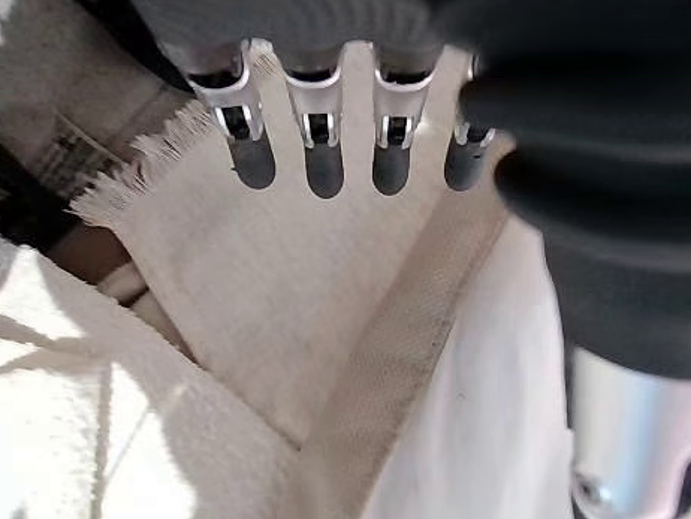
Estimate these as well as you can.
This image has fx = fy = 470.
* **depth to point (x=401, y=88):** 16 cm.
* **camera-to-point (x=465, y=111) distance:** 7 cm.
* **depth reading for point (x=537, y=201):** 7 cm.
